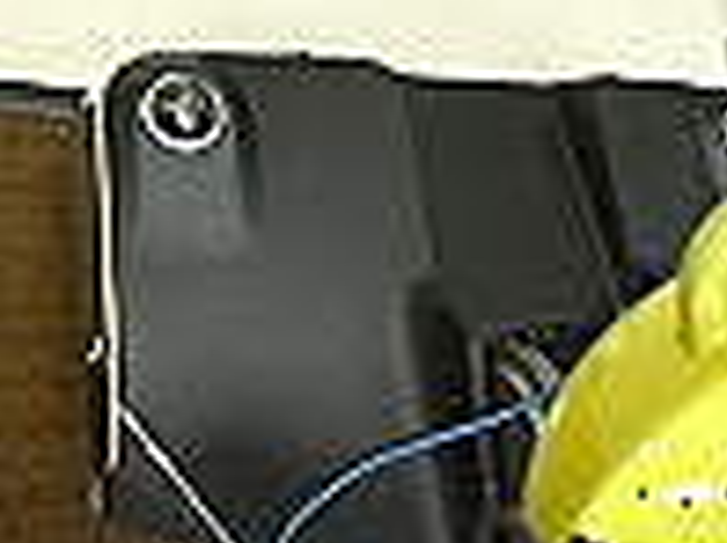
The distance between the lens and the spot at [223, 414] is 0.438 meters.
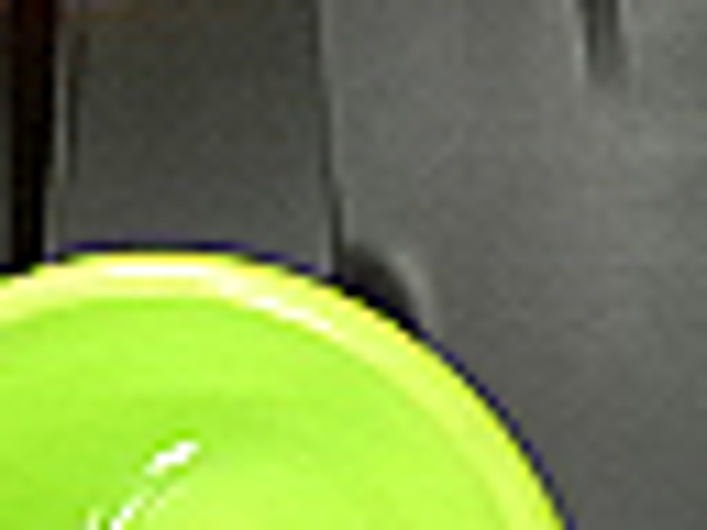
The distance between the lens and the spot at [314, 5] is 0.532 meters.
